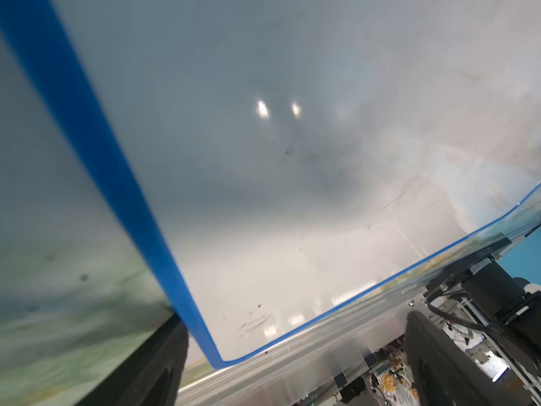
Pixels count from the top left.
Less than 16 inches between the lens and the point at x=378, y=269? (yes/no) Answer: yes
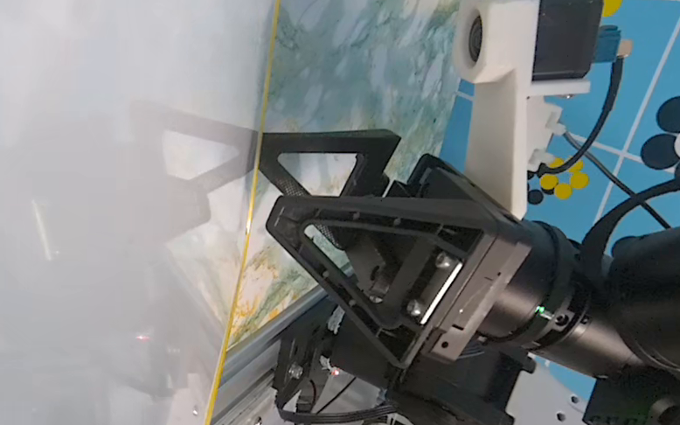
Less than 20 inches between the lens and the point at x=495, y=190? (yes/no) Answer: yes
